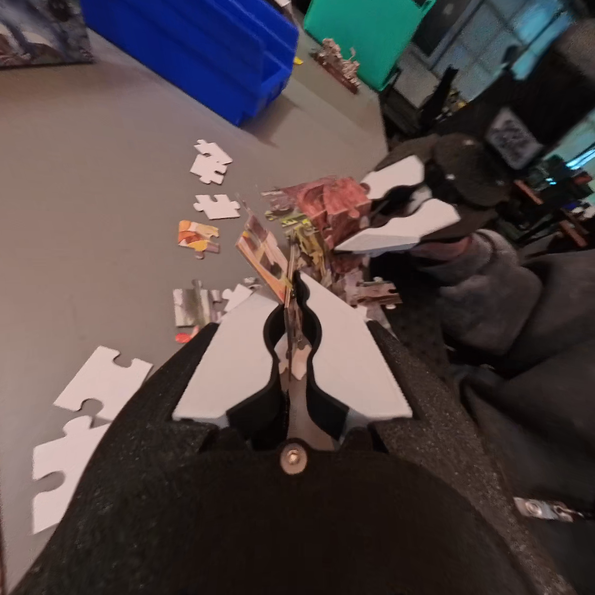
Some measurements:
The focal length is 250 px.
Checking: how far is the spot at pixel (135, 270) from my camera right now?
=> 18.1 centimeters
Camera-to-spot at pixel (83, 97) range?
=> 24.1 centimeters
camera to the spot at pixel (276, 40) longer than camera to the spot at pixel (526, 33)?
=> no
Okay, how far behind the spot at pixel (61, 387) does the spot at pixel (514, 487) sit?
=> 11.2 centimeters
